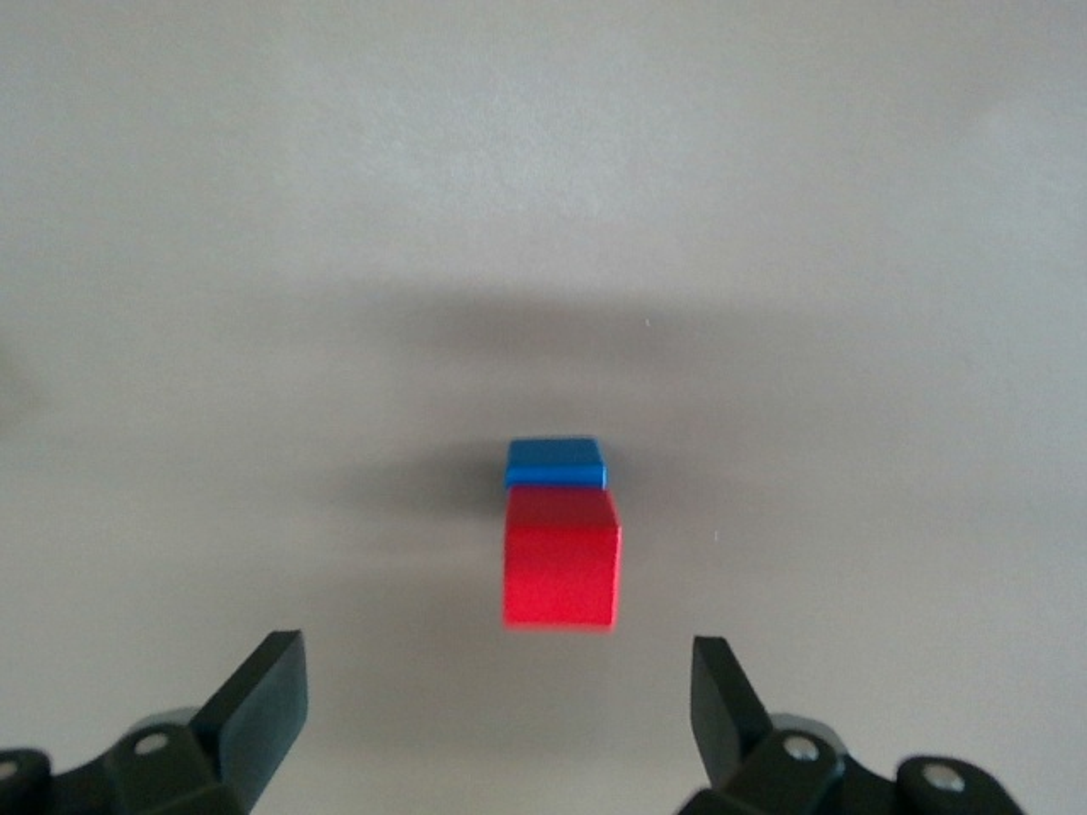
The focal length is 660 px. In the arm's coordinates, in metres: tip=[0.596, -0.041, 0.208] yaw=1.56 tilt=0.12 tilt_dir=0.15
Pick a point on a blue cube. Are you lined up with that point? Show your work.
Blue cube: pixel (540, 462)
Where the gripper would land: (516, 429)
Error right in the image ≈ 0.013 m
Error up in the image ≈ -0.008 m
Image right, in the arm's axes = (cos(yaw), sin(yaw)) = (cos(1.56), sin(1.56)) = (0.011, 1.000)
Image up, in the arm's axes = (-sin(yaw), cos(yaw)) = (-1.000, 0.011)
Move = error right × image right + error up × image up = 0.013 × (0.011, 1.000) + (-0.008) × (-1.000, 0.011) = (0.008, 0.013) m
Goal = tip + move = (0.596, -0.041) + (0.008, 0.013) = (0.604, -0.028) m
Distance to move = √(0.008² + 0.013²) = 0.015 m
Lined up (within 0.02 m)? 0.015 < 0.02, so yes
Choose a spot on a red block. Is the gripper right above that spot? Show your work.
Red block: pixel (564, 533)
Where the gripper would land: (516, 429)
Error right in the image ≈ 0.021 m
Error up in the image ≈ -0.016 m
Image right, in the arm's axes = (cos(yaw), sin(yaw)) = (cos(1.56), sin(1.56)) = (0.011, 1.000)
Image up, in the arm's axes = (-sin(yaw), cos(yaw)) = (-1.000, 0.011)
Move = error right × image right + error up × image up = 0.021 × (0.011, 1.000) + (-0.016) × (-1.000, 0.011) = (0.016, 0.021) m
Goal = tip + move = (0.596, -0.041) + (0.016, 0.021) = (0.612, -0.020) m
Distance to move = √(0.016² + 0.021²) = 0.026 m
Lined up (within 0.02 m)? 0.026 ≥ 0.02, so no
